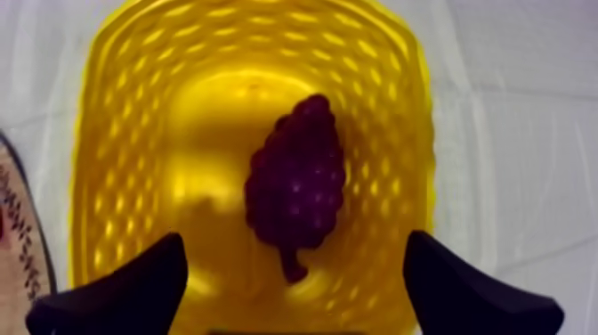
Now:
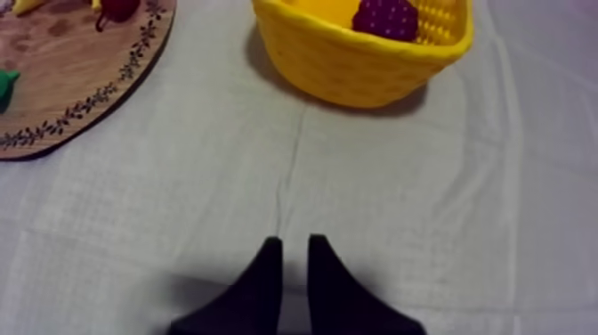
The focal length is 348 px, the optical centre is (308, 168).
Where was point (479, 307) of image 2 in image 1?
out of view
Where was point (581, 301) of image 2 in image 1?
out of view
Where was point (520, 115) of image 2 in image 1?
[497, 224]
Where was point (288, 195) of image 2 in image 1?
out of view
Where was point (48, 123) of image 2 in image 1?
out of view
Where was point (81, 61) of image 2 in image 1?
out of view
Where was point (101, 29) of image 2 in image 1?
out of view
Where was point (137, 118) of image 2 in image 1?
out of view
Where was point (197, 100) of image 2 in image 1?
out of view
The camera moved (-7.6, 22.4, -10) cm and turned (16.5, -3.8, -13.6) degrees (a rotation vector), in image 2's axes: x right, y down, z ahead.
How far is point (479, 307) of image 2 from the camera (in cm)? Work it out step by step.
In image 1: out of view, so can't triangulate
Estimated depth ≈ 25.0 cm
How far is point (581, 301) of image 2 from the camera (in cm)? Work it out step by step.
In image 1: out of view, so can't triangulate
Estimated depth ≈ 25.9 cm
